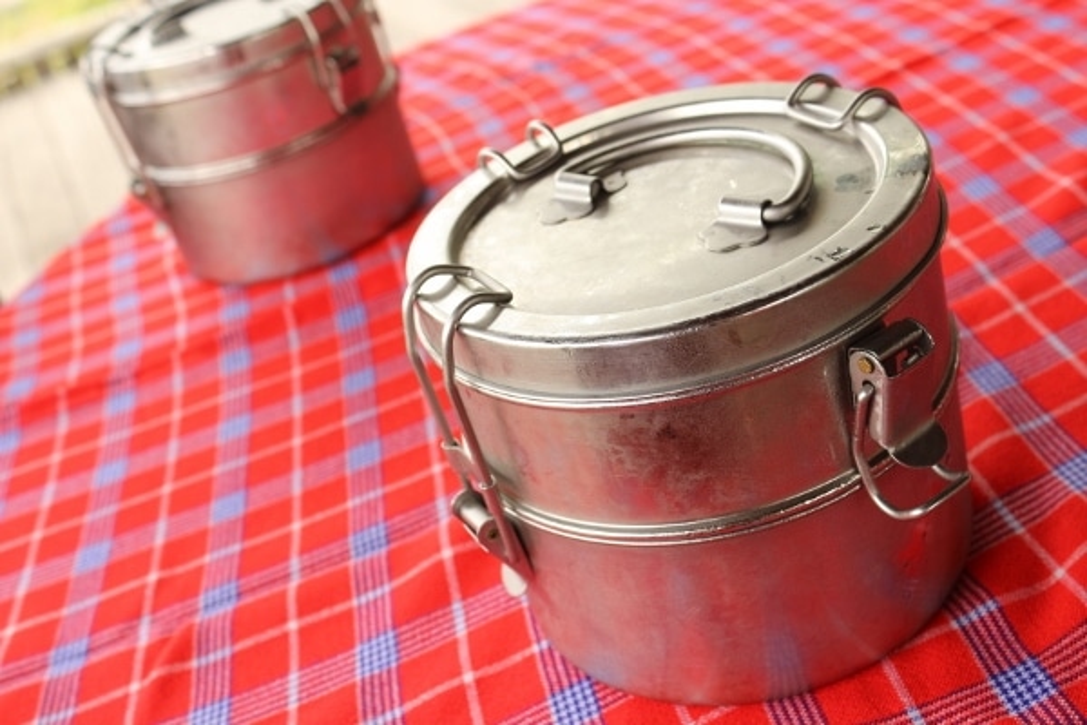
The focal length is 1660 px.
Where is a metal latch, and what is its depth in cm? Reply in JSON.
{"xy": [468, 446], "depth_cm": 41.0}
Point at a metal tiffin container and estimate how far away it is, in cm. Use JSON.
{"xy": [703, 381], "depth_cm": 37.3}
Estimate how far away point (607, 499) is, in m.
0.398
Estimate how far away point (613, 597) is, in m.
0.421
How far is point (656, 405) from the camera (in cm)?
37.5
